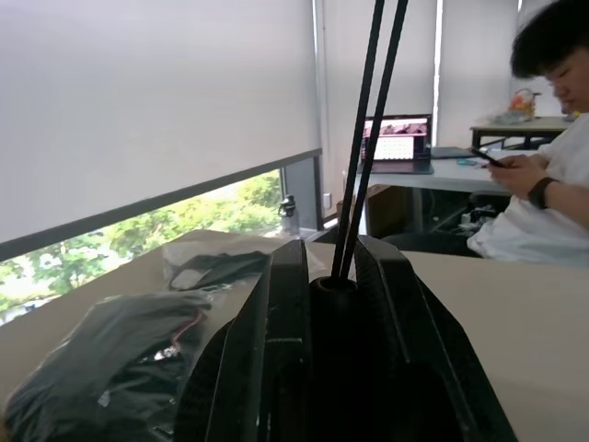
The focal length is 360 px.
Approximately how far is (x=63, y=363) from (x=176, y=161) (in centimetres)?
70.0

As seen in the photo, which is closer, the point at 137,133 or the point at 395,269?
the point at 395,269

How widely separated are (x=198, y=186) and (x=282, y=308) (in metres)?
0.956

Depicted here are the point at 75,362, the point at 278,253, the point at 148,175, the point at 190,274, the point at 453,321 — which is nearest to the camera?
the point at 453,321

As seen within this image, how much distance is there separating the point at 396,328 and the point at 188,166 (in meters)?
0.950

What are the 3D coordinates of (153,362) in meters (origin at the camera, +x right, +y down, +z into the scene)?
(-0.117, 0.113, 0.290)

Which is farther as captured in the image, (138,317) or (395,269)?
(138,317)

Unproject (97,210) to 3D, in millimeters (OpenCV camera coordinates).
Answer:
(-431, -27, 768)

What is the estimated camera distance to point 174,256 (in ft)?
1.739

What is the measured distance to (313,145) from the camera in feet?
4.565

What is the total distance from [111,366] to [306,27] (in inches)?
50.04

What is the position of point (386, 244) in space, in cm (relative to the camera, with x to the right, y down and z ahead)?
(2.2, 0.5, 9.0)

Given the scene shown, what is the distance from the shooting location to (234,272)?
0.499 m

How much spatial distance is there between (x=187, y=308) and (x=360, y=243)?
0.313 meters

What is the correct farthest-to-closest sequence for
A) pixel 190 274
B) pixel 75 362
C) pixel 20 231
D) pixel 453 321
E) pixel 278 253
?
pixel 20 231, pixel 190 274, pixel 75 362, pixel 278 253, pixel 453 321

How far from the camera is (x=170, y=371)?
0.954 feet

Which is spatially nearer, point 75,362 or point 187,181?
point 75,362

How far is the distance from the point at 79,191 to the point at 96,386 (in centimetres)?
58.8

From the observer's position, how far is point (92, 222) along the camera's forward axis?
0.759 metres

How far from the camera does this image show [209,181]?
1011 mm

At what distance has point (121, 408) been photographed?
24.7cm

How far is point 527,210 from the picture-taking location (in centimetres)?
86.2

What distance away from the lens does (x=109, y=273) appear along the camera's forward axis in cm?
53.2
